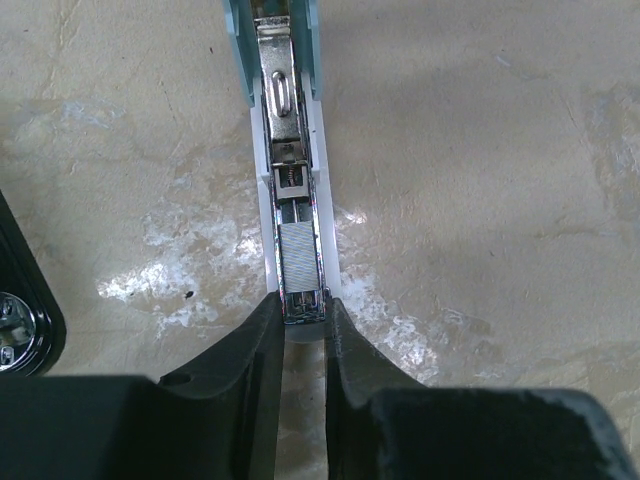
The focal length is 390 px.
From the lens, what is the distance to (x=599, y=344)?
182mm

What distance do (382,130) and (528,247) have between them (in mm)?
88

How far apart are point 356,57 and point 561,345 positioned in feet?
0.54

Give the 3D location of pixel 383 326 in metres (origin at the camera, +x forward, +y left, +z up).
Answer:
(0.167, -0.024, -0.036)

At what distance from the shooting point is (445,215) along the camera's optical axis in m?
0.18

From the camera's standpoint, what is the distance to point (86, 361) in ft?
0.48

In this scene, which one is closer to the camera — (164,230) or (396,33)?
(164,230)

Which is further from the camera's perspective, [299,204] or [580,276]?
[580,276]

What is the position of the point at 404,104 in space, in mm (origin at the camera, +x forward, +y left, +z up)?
(182, -37, 65)

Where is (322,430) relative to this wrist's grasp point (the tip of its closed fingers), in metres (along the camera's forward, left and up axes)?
(0.009, -0.007, -0.052)

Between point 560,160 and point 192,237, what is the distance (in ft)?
0.58

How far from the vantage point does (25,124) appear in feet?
0.51

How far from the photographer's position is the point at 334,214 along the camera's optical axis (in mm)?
170

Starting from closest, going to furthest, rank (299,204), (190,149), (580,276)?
(299,204)
(190,149)
(580,276)

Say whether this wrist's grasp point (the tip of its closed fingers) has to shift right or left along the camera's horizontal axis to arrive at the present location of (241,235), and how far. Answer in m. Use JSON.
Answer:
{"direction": "left", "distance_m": 0.027}

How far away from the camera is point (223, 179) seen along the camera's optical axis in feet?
0.54

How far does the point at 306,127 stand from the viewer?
5.39 inches

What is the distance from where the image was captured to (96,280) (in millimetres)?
152

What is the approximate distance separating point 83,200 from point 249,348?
109 millimetres

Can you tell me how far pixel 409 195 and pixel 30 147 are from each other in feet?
0.52

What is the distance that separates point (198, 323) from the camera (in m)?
0.16

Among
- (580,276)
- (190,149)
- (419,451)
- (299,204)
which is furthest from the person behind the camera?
(580,276)

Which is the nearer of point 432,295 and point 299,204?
point 299,204

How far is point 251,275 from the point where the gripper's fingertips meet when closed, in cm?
2.8

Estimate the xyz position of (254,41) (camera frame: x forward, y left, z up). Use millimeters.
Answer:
(128, 24, 67)

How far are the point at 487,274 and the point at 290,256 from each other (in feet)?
0.31

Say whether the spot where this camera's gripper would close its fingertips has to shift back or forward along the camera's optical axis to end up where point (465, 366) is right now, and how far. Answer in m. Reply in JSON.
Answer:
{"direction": "forward", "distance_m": 0.022}
